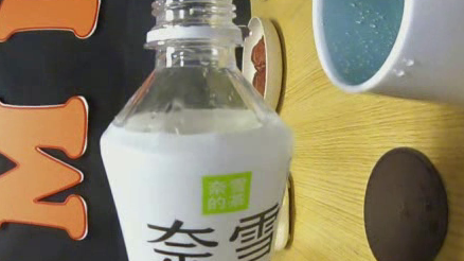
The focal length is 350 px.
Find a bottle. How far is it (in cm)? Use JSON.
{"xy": [195, 145], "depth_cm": 8.1}
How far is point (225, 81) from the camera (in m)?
0.09
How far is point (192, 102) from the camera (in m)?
0.09
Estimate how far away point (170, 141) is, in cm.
8.2
